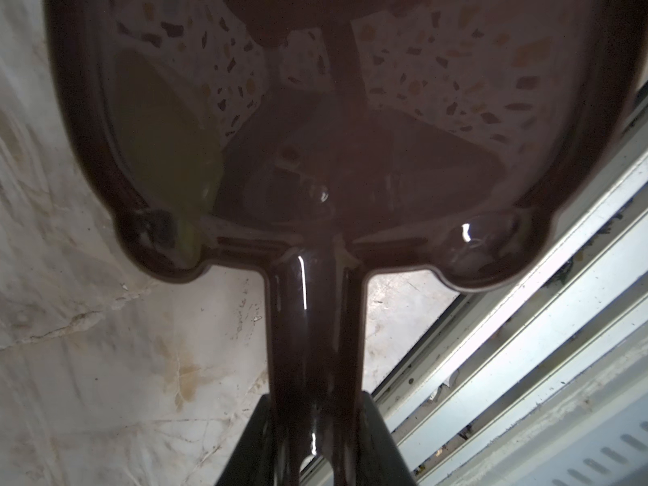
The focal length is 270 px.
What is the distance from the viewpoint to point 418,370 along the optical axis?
0.515ft

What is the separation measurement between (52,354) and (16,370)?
0.043m

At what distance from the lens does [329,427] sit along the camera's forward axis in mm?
75

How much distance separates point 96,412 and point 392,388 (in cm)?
21.8

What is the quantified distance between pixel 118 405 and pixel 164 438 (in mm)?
40

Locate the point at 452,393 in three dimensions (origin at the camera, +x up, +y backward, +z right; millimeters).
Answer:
(-81, -157, 73)

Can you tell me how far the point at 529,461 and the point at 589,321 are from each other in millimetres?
89

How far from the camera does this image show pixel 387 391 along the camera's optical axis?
16.4cm

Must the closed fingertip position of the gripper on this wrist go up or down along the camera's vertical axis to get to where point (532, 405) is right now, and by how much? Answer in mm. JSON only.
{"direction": "down", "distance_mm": 29}

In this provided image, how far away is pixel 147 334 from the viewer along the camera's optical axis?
0.164m

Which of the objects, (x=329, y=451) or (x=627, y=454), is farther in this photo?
(x=627, y=454)

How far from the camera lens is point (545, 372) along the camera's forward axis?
14.8cm

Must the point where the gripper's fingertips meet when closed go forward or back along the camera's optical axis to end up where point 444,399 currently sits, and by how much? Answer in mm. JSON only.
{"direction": "forward", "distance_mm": 67}

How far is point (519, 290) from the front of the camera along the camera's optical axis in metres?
0.136

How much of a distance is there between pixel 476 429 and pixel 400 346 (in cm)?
7.3

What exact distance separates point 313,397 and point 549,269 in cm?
12.4

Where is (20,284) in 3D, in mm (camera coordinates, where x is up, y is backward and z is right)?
(-25, -163, -193)

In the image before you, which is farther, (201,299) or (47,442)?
(47,442)

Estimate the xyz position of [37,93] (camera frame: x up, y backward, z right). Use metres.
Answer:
(0.067, -0.127, -0.137)

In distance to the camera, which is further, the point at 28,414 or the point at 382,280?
the point at 28,414

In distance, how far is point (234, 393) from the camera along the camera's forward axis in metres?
0.172

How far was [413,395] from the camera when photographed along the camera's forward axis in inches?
6.31

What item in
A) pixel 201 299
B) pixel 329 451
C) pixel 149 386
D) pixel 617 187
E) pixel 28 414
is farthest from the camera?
pixel 28 414

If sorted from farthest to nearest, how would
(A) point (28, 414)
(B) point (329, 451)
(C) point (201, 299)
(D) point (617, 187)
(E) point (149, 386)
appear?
1. (A) point (28, 414)
2. (E) point (149, 386)
3. (C) point (201, 299)
4. (D) point (617, 187)
5. (B) point (329, 451)

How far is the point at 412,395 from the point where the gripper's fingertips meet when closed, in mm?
94

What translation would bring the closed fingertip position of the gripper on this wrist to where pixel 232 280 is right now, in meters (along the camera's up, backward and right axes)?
(0.036, -0.056, -0.045)

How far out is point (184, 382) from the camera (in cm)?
17.4
